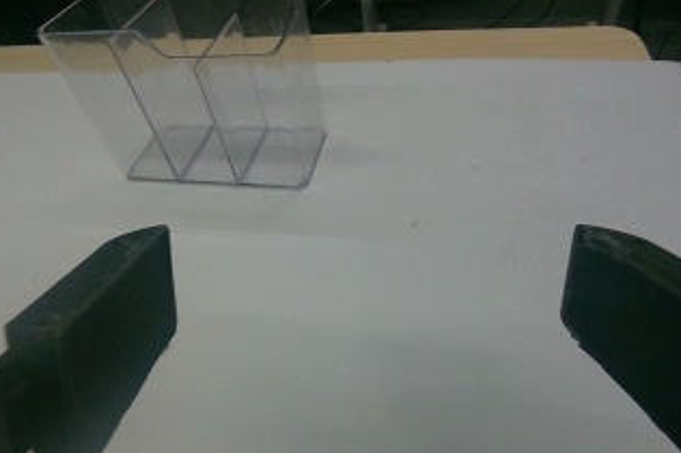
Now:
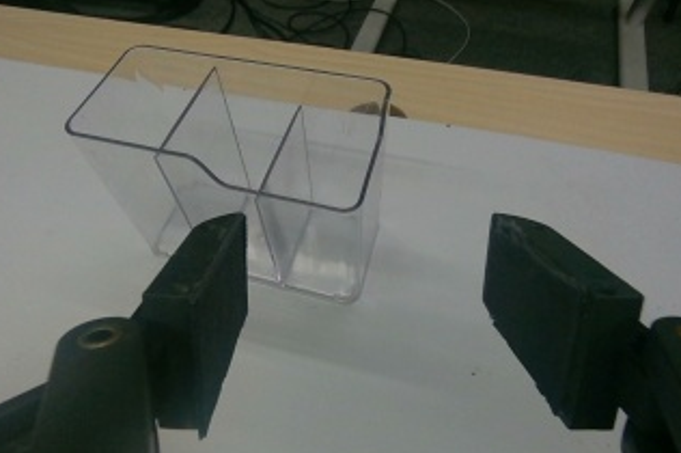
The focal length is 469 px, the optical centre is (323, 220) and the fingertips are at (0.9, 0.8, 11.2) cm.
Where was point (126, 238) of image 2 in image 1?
[104, 173]
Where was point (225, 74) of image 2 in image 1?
out of view
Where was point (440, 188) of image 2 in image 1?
[383, 103]
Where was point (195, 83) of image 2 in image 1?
out of view
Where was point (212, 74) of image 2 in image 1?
out of view
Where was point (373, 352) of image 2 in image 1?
[322, 222]
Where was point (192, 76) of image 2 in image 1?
[147, 1]
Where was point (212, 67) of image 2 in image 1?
out of view
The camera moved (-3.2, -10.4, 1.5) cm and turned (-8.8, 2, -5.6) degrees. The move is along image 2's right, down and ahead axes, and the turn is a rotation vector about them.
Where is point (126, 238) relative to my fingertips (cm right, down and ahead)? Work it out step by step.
Same point in image 1: (104, 173)
Lens distortion: small
Without the rotation = (104, 173) rotated by (8.8, -2, 5.6) degrees = (86, 74)
Disparity in y = 74 - 238 = -164 px
Pixels from centre = 74 - 220 = -146 px
Depth = (focal length · move down - pixels from centre · move ahead) / disparity = (469 · (-10.4) - (-146) · 1.5) / (-164) = (-4877.6 - (-219)) / (-164) = -4658.6 / (-164) = 28.4 cm
Right of the camera = (x - centre x) · depth / focal length = (126 - 323) · 28.4 / 469 = -11.9 cm
Down from the camera = (y - centre y) · depth / focal length = (238 - 220) · 28.4 / 469 = 1.1 cm
From the fingertips = (right, down, depth) - fingertips = (-11.9, 1.1, 28.4) - (0.9, 0.8, 11.2) = (-12.8, 0.3, 17.2) cm
Would closing now pinch that exact spot? no
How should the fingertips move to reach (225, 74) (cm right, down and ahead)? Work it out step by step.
Same point in image 1: out of view, so can't triangulate
Depth ≈ 21.9 cm
Right of the camera = (x - centre x) · depth / focal length = (225 - 323) · 21.9 / 469 = -4.6 cm
Down from the camera = (y - centre y) · depth / focal length = (74 - 220) · 21.9 / 469 = -6.8 cm
From the fingertips = (right, down, depth) - fingertips = (-4.6, -6.8, 21.9) - (0.9, 0.8, 11.2) = (-5.5, -7.6, 10.7) cm
Would closing now pinch that exact spot? no
